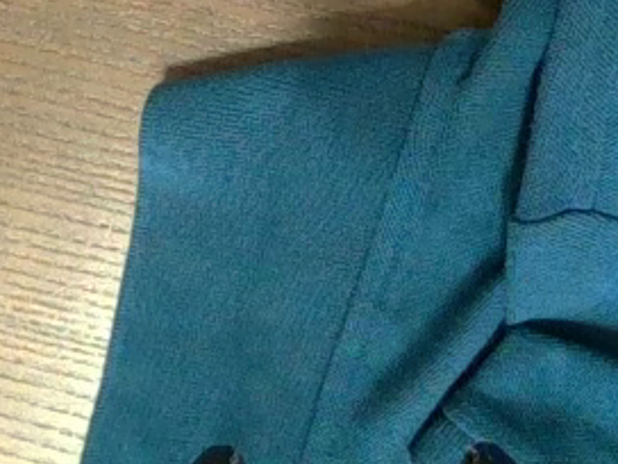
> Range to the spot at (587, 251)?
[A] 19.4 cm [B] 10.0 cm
[A] 19.4 cm
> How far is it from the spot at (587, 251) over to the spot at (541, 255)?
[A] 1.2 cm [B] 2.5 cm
[A] 1.2 cm
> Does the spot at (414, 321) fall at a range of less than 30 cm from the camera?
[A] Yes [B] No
[A] Yes
